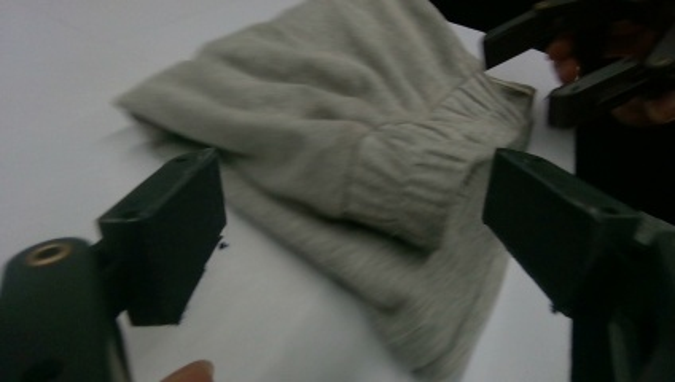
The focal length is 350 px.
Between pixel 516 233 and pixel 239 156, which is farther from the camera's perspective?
pixel 239 156

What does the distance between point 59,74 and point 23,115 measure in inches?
1.82

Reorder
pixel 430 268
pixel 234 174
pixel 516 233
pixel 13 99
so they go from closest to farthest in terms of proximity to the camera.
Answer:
1. pixel 516 233
2. pixel 430 268
3. pixel 234 174
4. pixel 13 99

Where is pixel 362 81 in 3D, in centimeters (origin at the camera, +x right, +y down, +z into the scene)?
(1.4, -6.4, 20.2)

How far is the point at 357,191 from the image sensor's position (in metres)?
0.15

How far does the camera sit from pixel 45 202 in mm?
156

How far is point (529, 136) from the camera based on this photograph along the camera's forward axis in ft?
0.81

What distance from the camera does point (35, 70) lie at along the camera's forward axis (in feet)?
0.73

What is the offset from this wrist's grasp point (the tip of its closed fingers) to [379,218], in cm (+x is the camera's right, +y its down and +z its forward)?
(1.4, 1.7, 4.7)

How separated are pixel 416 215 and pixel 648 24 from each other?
19.6 centimetres

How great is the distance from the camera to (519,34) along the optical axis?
0.766 feet

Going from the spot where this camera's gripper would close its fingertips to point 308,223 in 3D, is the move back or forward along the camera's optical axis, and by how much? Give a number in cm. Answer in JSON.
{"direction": "forward", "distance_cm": 5.4}

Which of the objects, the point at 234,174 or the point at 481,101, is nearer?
the point at 234,174

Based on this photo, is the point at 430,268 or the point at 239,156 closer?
the point at 430,268

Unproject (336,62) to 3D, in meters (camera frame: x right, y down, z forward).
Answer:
(-0.001, -0.075, 0.201)

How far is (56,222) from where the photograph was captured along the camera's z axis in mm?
150

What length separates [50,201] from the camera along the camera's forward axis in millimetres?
156

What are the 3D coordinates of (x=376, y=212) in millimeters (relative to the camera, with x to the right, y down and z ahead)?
(17, 9, 155)

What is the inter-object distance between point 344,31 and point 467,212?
0.14 meters

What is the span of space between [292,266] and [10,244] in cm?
11.5

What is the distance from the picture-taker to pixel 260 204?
0.17m

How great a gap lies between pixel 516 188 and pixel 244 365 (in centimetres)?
10.6

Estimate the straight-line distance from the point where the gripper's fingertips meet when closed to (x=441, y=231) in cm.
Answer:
6.1

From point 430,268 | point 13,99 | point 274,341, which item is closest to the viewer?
point 274,341

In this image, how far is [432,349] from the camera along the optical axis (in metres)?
0.13

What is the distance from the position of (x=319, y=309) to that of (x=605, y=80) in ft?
0.59

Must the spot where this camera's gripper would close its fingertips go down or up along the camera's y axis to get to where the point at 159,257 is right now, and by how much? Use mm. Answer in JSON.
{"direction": "down", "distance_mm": 18}
